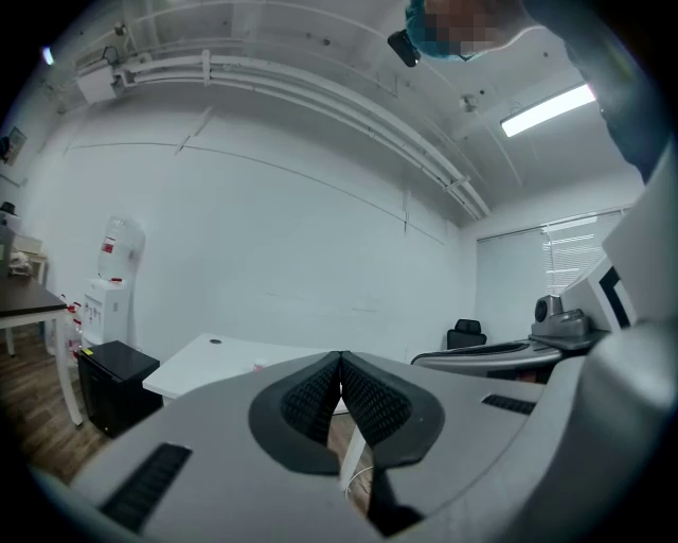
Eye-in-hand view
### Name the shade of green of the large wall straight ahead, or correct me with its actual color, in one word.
White

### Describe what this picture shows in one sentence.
A fisheye view over a gray gripper with black jaws shows a white-walled room with tables, a water dispenser, overhead pipes, and a person leaning in at the top right.

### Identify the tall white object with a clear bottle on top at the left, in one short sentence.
It is a water dispenser.

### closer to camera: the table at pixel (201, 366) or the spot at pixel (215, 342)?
table

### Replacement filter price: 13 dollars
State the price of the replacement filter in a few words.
13 dollars

